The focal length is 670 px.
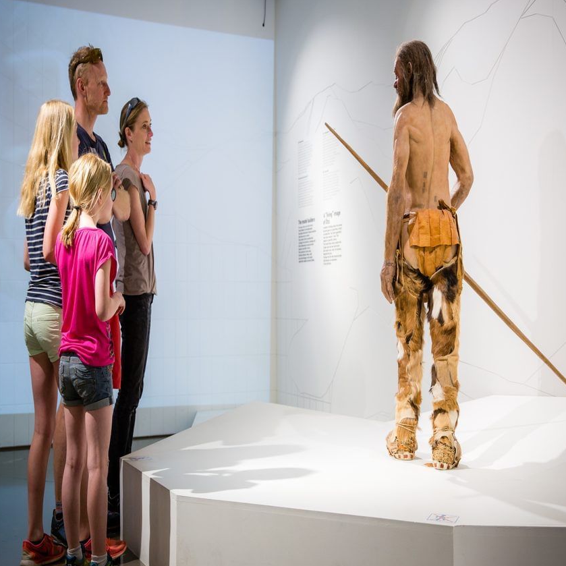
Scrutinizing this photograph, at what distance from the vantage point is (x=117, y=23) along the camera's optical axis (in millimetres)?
5549

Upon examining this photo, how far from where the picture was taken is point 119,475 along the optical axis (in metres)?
3.15

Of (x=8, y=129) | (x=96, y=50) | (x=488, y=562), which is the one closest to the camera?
(x=488, y=562)

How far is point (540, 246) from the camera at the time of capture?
11.4 ft

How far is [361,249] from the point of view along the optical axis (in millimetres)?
4868

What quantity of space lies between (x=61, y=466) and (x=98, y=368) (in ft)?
2.51

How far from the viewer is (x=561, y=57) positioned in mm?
3370

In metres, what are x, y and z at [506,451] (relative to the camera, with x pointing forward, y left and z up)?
(2.89, -0.96, -0.73)

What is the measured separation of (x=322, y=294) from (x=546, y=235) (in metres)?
2.23

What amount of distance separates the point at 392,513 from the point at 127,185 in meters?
1.95

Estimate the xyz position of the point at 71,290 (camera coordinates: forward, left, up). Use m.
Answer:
(2.36, 0.76, -0.03)

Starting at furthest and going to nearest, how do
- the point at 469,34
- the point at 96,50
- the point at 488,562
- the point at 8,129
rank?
the point at 8,129 > the point at 469,34 > the point at 96,50 > the point at 488,562

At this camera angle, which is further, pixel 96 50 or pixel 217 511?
pixel 96 50

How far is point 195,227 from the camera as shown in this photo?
19.1ft

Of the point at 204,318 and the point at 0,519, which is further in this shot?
the point at 204,318

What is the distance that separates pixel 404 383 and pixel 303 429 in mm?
917

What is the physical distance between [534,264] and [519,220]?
0.26 m

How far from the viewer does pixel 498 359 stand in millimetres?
3702

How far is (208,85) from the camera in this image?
5.90 m

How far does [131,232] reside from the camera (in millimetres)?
3243

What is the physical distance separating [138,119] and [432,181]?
1510 mm

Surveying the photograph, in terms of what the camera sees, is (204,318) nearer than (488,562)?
No

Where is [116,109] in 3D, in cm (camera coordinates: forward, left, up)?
(559, 140, 146)
